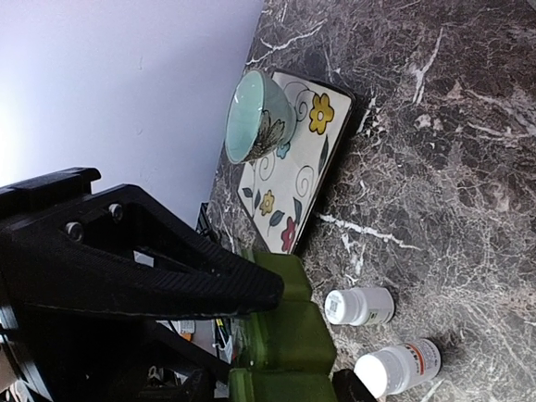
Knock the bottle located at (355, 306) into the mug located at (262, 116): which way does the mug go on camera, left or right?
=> Left
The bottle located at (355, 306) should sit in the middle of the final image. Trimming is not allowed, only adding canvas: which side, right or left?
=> Right
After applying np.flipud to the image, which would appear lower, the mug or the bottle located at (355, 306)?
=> The mug
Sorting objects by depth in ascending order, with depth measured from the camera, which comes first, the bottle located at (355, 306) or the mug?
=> The bottle
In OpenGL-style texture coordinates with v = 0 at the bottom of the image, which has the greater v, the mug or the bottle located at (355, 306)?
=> The mug
